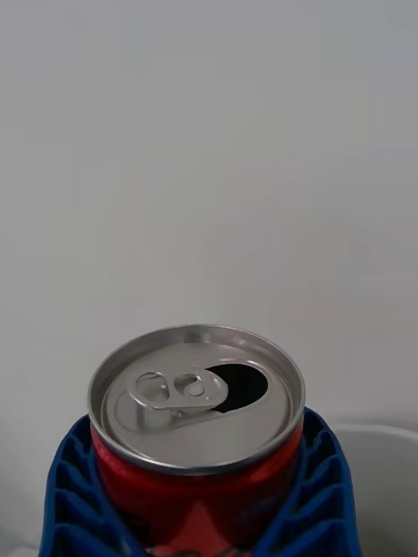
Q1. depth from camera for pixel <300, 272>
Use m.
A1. 0.272 meters.

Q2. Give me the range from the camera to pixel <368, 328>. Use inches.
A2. 10.5 inches.

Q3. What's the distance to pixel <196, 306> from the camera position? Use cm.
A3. 32.1 centimeters.

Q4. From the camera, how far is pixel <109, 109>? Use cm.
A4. 29.9 centimeters.

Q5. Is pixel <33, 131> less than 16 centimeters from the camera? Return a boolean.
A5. False

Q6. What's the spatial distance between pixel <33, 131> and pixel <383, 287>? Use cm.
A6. 30.0 centimeters.

